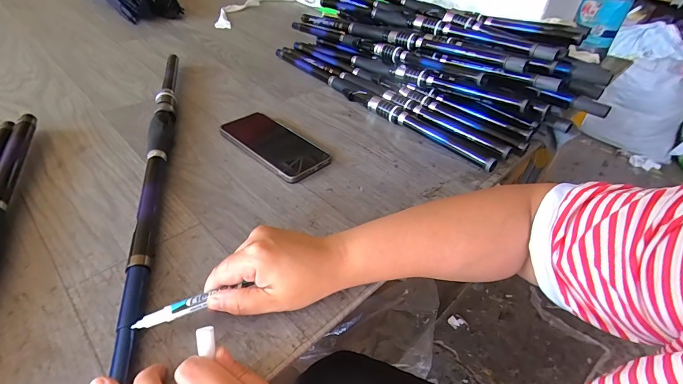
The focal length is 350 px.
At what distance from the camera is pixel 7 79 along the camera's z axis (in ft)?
1.931

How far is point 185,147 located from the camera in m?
0.479

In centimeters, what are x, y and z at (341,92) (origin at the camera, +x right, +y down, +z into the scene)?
(0.0, -18.0, 63.2)

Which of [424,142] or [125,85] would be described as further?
[125,85]

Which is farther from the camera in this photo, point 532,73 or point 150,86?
point 150,86

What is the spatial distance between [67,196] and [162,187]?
0.100m

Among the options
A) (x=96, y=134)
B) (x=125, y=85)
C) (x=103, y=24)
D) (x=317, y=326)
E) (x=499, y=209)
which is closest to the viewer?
(x=317, y=326)

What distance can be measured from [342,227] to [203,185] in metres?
0.178

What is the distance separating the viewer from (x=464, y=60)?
0.576 metres

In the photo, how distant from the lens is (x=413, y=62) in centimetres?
62.1

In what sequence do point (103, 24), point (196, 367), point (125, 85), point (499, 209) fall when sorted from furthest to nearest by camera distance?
point (103, 24) → point (125, 85) → point (499, 209) → point (196, 367)

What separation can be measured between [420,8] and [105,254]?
686 mm

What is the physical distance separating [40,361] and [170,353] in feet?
0.303

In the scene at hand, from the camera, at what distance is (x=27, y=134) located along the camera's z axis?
43.5 centimetres

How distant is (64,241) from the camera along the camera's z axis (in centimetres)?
34.4

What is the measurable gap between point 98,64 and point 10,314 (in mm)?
554

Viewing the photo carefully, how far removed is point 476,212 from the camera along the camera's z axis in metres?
0.328

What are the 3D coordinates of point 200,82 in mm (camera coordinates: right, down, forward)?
(-258, -201, 638)

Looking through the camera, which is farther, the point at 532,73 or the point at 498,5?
the point at 498,5

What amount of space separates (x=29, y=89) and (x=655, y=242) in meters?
0.821

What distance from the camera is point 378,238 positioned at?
0.307 meters

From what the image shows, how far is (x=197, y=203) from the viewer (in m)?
0.394

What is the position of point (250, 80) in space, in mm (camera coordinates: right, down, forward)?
(-171, -210, 656)
